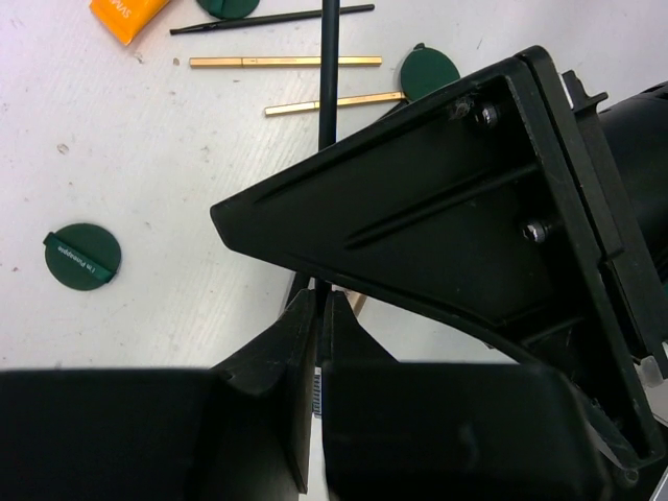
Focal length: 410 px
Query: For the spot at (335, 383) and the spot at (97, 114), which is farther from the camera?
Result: The spot at (97, 114)
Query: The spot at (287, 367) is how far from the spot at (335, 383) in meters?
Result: 0.046 metres
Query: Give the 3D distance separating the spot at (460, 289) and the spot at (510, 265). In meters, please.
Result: 0.014 metres
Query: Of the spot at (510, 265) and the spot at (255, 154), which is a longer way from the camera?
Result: The spot at (255, 154)
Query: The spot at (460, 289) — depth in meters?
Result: 0.108 metres
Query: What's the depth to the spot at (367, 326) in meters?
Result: 0.352 metres
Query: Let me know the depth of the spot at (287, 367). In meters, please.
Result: 0.083 metres
